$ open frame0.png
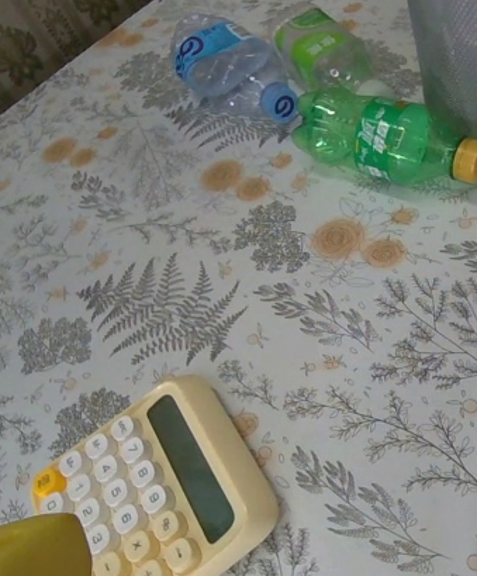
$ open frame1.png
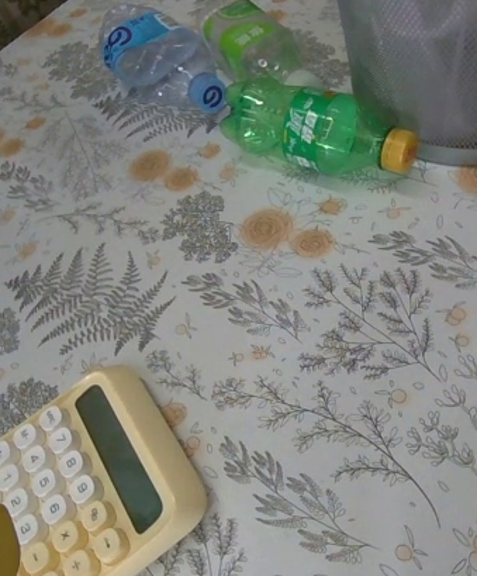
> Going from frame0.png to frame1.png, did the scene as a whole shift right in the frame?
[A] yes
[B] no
[B] no
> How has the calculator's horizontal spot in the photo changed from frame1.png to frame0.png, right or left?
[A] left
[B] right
[B] right
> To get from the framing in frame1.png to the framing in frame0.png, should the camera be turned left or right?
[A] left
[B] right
[A] left
